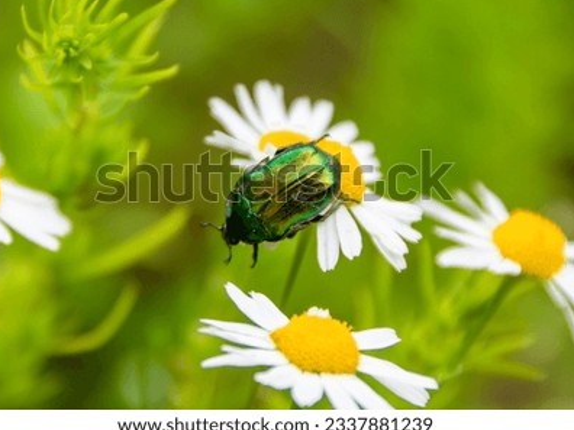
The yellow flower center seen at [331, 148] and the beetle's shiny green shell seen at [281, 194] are 0.009 m apart.
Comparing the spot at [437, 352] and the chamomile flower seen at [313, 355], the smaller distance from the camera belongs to the chamomile flower seen at [313, 355].
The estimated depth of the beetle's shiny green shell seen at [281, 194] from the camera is 0.185 m.
